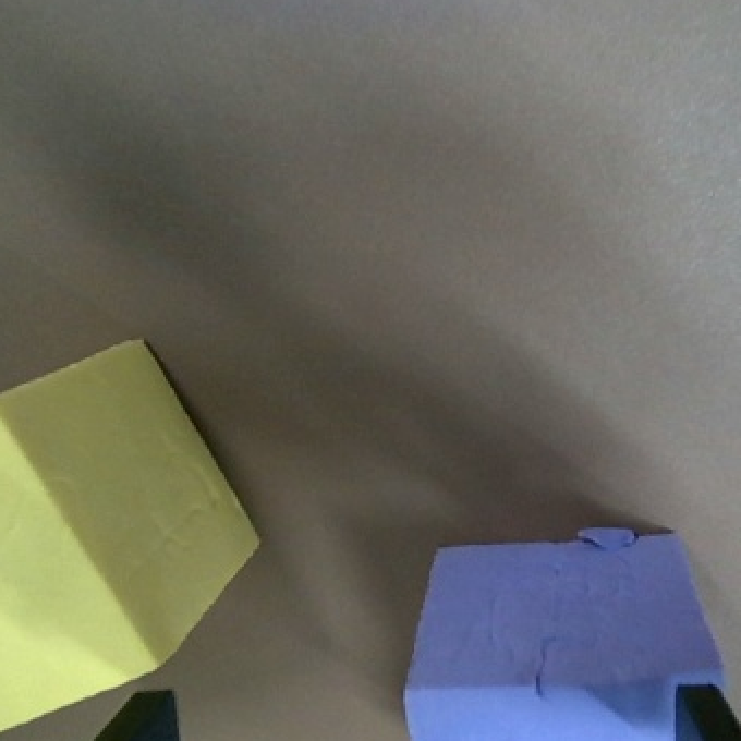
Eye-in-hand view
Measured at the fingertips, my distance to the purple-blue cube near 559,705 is 27 millimetres.
